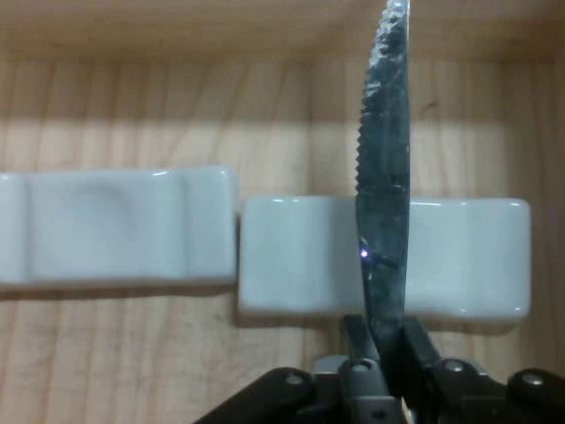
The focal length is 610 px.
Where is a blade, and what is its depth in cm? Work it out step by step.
Pixel: (384, 140)
Opposite edges: (358, 183), (409, 183)
Apparent size = 409 - 358 = 51 px
Real size ~ 1.5 cm
Distance = focal length * real size / apparent size = 610 * 1.5 / 51 = 17.9 cm
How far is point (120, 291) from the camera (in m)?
0.234
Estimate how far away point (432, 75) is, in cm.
25.1
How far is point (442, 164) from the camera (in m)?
0.241
